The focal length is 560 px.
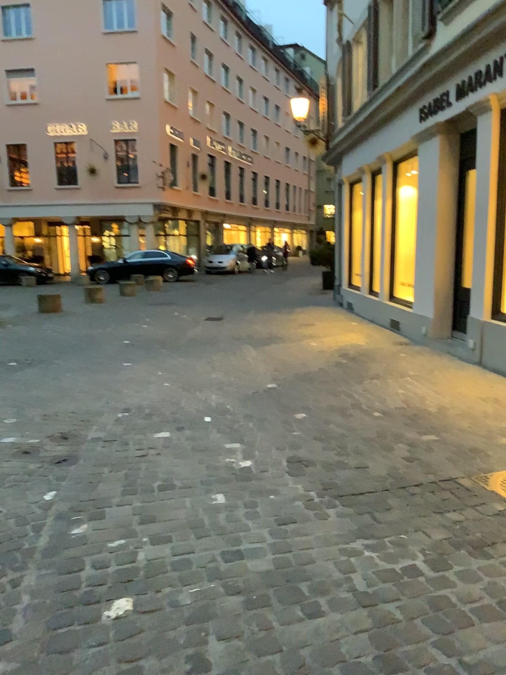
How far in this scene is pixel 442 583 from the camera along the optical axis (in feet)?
6.95

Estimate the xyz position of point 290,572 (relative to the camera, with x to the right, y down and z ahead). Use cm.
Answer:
(15, 97, 223)

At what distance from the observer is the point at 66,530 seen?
2.63m

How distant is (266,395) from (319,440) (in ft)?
4.01

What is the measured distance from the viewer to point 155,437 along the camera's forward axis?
3904mm

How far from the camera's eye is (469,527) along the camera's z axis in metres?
2.52

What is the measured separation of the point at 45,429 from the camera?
411 cm

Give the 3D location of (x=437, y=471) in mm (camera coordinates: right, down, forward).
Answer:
(1045, 799, 3141)

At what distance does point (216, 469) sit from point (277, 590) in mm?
1256

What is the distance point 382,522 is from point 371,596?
22.7 inches

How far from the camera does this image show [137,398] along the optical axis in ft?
16.1

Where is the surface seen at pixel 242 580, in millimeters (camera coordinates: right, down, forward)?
(-37, 982, 2191)

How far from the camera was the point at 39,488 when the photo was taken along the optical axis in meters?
3.11

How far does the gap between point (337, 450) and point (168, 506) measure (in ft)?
3.95

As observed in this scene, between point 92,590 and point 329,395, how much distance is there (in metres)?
2.99

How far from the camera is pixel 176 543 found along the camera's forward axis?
2.48 meters

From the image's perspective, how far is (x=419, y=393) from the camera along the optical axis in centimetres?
475
